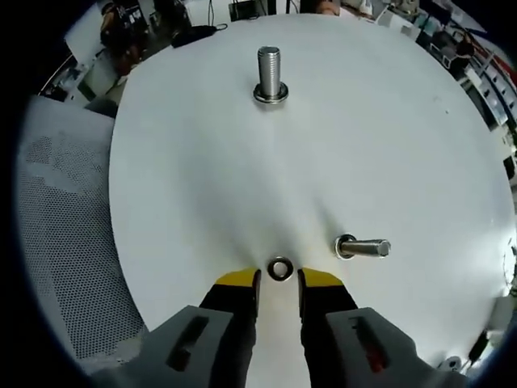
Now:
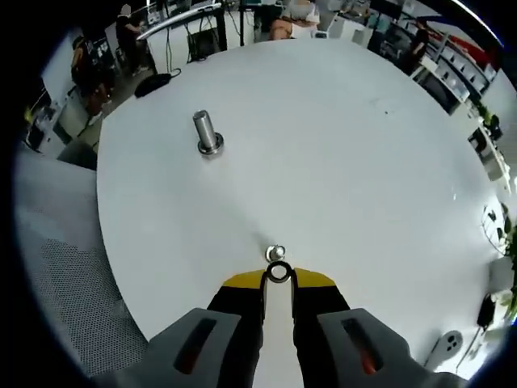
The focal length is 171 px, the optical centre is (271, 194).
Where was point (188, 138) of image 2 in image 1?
[237, 86]
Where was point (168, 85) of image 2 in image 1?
[212, 37]
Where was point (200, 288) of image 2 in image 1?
hidden
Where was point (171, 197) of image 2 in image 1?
[207, 151]
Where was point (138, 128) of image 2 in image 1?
[172, 74]
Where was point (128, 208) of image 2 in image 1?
[145, 162]
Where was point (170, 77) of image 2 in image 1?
[215, 30]
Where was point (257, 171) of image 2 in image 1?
[325, 137]
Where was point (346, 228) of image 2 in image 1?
[412, 225]
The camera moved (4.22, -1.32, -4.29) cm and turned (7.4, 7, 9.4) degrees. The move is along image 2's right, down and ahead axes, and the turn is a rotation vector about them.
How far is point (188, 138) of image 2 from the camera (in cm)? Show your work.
Match in image 1: (237, 86)
Lens distortion: too large to triangulate
Estimated depth ≈ 22.4 cm
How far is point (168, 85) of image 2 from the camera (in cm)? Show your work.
Match in image 1: (212, 37)
Lens distortion: too large to triangulate
Estimated depth ≈ 29.7 cm
